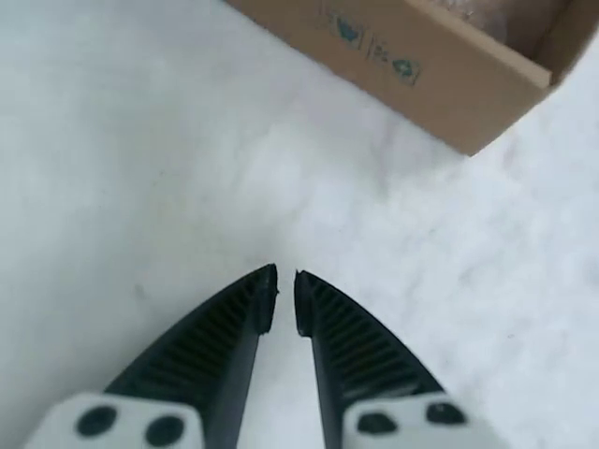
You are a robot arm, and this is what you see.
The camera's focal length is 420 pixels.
Question: So how far away from us is the spot at pixel (x=38, y=359) in this picture, in centimeters? Number only.
Answer: 14.4

Question: Give the 3D distance separating the spot at pixel (x=529, y=367) and the spot at pixel (x=38, y=374). In centimeters, please. Number only.
Answer: 16.6

Question: How far does the camera sit from the spot at pixel (x=529, y=367), in centimeters? Number only.
Answer: 14.3

Question: Less than 3.4cm between the lens and the spot at pixel (x=374, y=427)? True or false?
Answer: False

